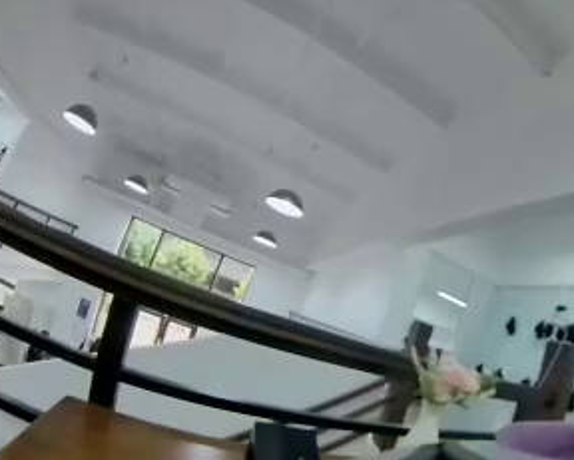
Depth estimate for the surface at (x=547, y=184), please. Reply in plain English.
=> I'd estimate 1.63 meters.
which is deeper the surface at (x=557, y=72) or the surface at (x=256, y=297)
Reply in plain English.
=> Looks like the surface at (x=256, y=297).
How far does the surface at (x=200, y=381) lie from the point of view of this shot? Reply in plain English.
=> Around 2.04 meters.
From the camera, how far is the surface at (x=499, y=68)? Reply in plain English.
=> 2.65 meters or so.
Can you tell me whether the surface at (x=174, y=170) or the surface at (x=313, y=56) is closer to the camera? Reply in plain English.
=> It's the surface at (x=313, y=56).
Estimate the real-world distance between the surface at (x=174, y=170) and the surface at (x=313, y=56). Reply in plain English.
=> Roughly 3.99 meters in a straight line.
Any idea how far the surface at (x=547, y=184) is from the surface at (x=499, y=68)? Reply in plain English.
=> Estimated: 1.83 meters.
Tell me the distance between the surface at (x=200, y=381) and the surface at (x=256, y=297). Reply in plain English.
=> Best guess: 4.62 meters.
